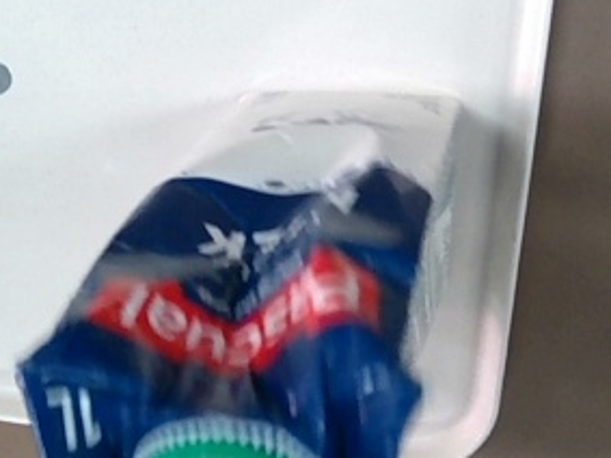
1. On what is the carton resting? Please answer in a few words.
On a white tray-like surface
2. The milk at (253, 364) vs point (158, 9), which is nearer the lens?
The milk at (253, 364).
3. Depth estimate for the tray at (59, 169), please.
Approximately 13 inches.
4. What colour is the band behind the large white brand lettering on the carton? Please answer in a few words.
Red
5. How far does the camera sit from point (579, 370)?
Roughly 12 inches from the viewpoint.
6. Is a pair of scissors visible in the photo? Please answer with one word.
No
